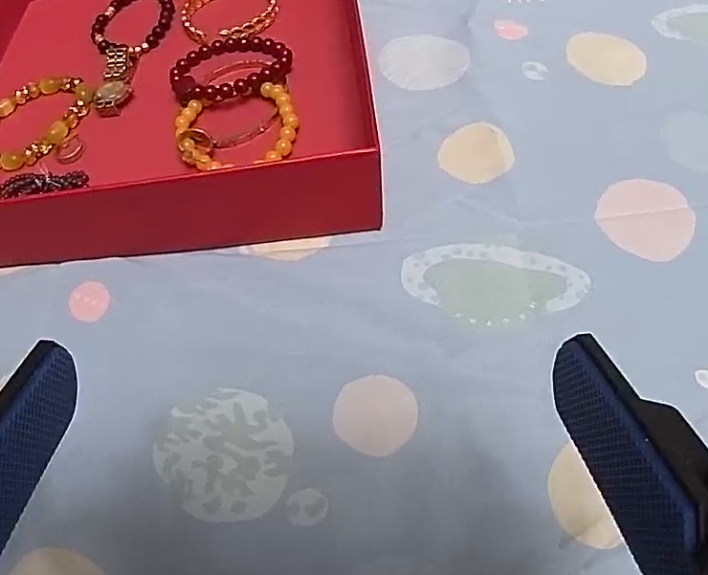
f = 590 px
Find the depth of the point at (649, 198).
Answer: About 24.2 cm.
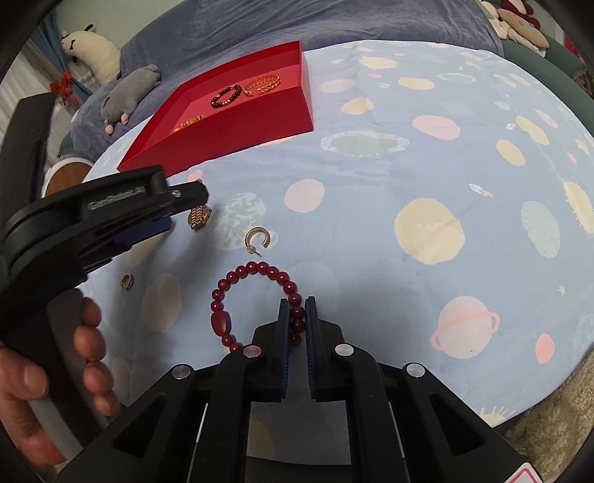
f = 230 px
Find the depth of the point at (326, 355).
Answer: About 7.9 cm.
